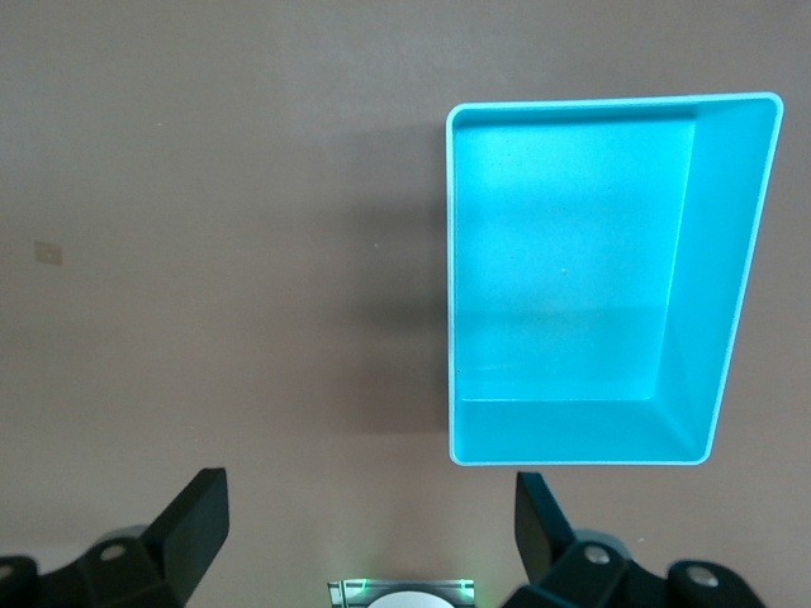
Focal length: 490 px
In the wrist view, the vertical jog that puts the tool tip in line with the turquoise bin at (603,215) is 0.110 m up.
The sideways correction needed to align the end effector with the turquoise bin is 0.204 m to the right.
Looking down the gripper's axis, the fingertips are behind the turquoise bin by 0.325 m.
